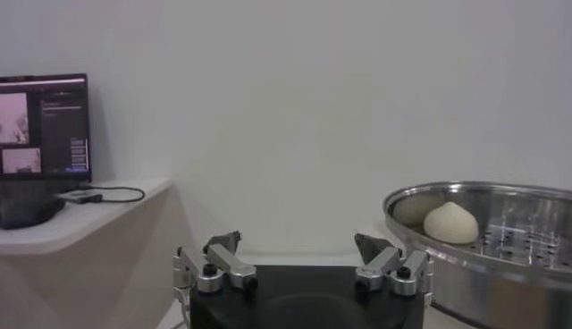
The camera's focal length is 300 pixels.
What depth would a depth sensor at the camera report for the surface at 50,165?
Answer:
68.8 cm
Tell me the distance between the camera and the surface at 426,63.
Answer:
64.7 cm
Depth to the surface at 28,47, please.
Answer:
70.6 cm
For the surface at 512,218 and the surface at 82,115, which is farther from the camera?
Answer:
the surface at 82,115
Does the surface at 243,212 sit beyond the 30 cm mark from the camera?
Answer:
yep
